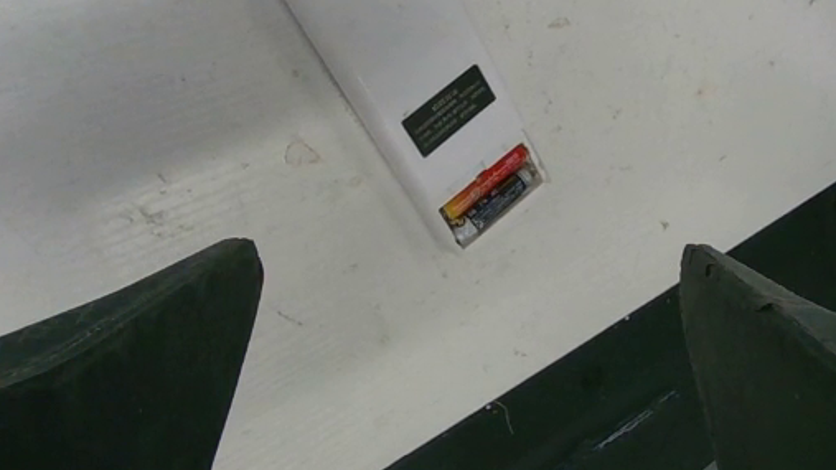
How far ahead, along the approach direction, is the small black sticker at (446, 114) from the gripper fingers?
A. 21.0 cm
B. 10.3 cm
B. 10.3 cm
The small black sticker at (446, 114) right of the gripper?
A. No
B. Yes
A. No
